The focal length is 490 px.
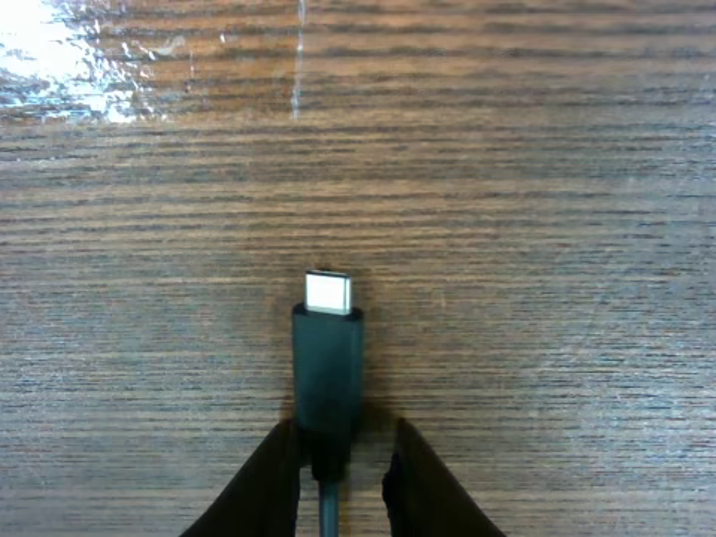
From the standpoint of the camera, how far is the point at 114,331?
8.9 centimetres

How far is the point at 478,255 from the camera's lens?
84 mm

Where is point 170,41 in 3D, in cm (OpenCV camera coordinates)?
(-2.8, -3.4, 7.2)

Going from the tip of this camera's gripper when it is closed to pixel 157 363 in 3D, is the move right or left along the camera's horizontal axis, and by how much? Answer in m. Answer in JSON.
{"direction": "left", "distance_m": 0.035}

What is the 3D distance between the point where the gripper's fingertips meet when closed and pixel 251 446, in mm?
19

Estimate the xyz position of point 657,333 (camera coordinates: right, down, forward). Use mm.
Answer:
(55, 12, 89)

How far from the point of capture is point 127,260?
0.08 meters

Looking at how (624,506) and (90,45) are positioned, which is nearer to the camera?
(90,45)

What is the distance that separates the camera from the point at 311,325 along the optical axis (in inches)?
3.27

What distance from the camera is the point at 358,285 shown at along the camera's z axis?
0.280 feet

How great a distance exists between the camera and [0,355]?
0.09 metres

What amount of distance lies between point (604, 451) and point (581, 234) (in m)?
0.05

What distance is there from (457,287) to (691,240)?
40 mm

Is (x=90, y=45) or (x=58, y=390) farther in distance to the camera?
(x=58, y=390)

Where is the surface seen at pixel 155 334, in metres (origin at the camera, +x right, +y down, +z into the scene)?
(-0.038, 0.012, 0.089)

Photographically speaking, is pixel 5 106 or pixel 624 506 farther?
pixel 624 506

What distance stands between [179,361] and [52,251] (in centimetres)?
3.0

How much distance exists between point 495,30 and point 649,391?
72 mm

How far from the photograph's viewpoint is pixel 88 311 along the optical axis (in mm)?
87

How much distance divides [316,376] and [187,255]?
0.102 feet

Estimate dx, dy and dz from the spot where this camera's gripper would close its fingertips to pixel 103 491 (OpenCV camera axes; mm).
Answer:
(-52, 13, 7)

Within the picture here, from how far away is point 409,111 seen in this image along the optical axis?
76 millimetres

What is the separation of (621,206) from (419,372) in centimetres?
4.5

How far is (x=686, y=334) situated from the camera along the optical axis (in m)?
0.09
